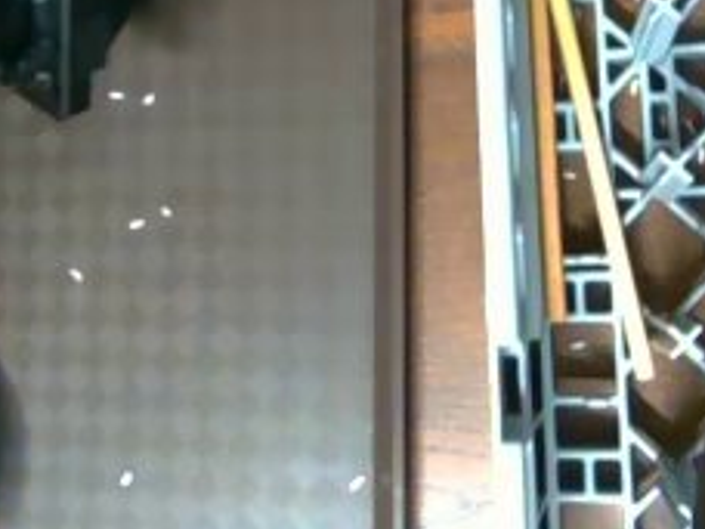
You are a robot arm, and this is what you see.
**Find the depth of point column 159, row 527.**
About 44 cm

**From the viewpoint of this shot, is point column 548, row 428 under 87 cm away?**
Yes

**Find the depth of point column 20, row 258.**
About 46 cm

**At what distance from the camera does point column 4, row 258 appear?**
About 46 cm

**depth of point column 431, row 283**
About 42 cm

